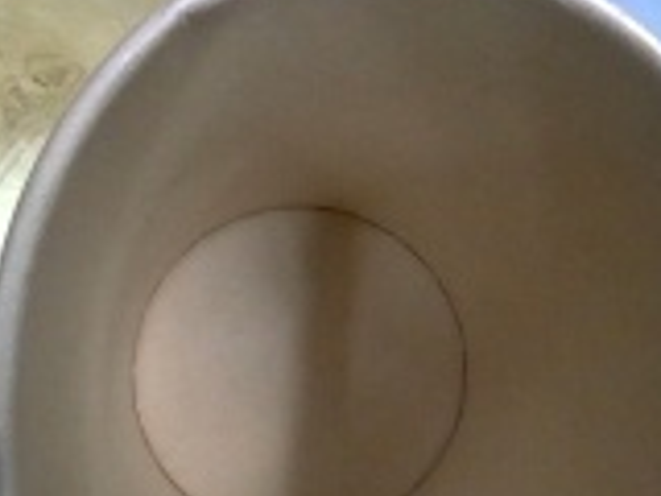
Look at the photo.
depth from camera for the paper cup located at column 390, row 369
A rough figure will do.

That's 6 inches.

Verify: pixel column 423, row 336 has smaller depth from the camera than pixel column 406, row 188. Answer yes or no.

No

Is pixel column 353, row 345 more distant from the camera than 3.9 inches? Answer yes or no.

Yes

Distance of the paper cup located at column 390, row 369 relative to pixel column 270, row 258? A rough figure will do.

Around 1 inch, point to point.

